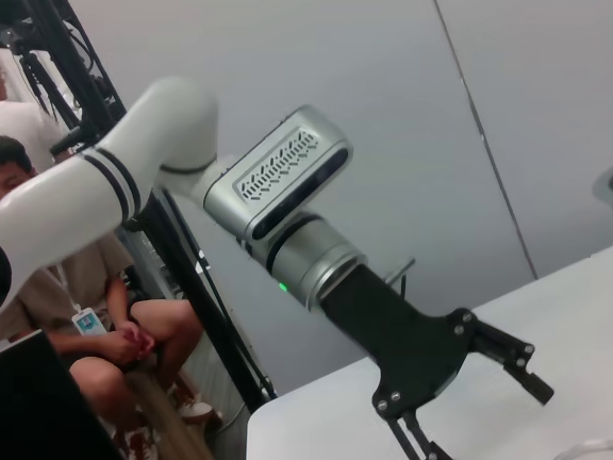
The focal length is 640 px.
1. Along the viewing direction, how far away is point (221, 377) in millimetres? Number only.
2767
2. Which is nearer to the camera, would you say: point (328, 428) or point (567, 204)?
point (328, 428)
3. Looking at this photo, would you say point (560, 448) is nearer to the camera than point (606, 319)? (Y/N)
Y.
